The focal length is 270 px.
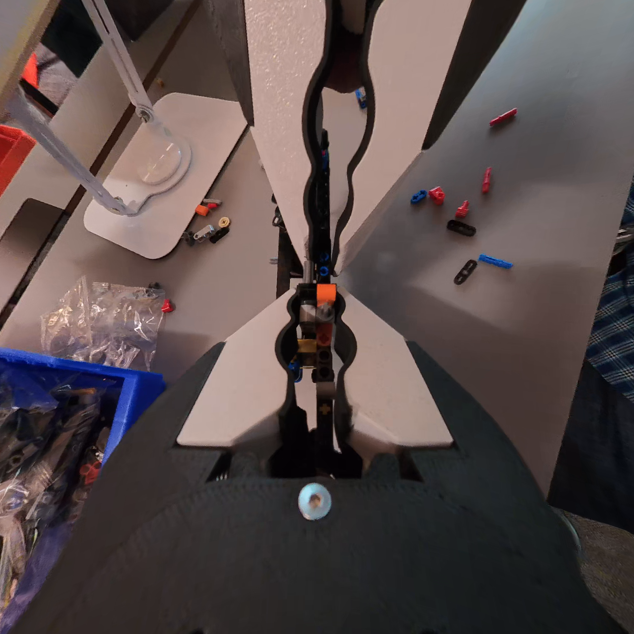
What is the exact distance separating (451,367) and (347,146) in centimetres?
24.5

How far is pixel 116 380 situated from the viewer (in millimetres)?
233

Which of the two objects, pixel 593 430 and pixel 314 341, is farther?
pixel 593 430

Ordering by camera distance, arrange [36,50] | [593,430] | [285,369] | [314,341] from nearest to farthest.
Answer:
[285,369], [314,341], [593,430], [36,50]

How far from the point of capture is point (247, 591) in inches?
1.55

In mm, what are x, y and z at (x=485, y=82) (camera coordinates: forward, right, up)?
(262, 166, 232)

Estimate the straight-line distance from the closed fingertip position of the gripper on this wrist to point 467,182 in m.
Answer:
0.194

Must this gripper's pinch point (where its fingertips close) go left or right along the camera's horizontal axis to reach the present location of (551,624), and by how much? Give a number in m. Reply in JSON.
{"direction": "right", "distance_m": 0.032}

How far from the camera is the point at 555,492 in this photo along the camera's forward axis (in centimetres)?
26.9

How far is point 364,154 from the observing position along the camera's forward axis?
96 mm

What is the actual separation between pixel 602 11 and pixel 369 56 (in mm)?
369

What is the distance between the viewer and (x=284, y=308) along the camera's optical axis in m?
0.113

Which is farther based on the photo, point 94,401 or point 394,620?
point 94,401

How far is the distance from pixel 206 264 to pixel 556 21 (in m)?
0.424

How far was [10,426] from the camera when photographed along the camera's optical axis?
0.184 meters

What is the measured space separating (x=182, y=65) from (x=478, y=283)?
50.8cm

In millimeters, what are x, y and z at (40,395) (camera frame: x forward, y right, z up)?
(192, -200, -57)

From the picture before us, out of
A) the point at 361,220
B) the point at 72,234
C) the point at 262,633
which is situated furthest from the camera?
the point at 72,234

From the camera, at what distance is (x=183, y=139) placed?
1.109 ft

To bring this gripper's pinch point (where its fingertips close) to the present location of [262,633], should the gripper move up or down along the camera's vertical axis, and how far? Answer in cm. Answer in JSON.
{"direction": "down", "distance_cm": 5.8}

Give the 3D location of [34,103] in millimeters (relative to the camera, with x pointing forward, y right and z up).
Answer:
(1360, -1443, 1093)

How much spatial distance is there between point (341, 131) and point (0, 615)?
46.4 centimetres

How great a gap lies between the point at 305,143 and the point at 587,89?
0.311m

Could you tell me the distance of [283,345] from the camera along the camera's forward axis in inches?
3.83

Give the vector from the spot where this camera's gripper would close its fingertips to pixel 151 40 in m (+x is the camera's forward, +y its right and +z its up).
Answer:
(0.279, -0.269, 0.432)

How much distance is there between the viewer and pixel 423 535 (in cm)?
4.5
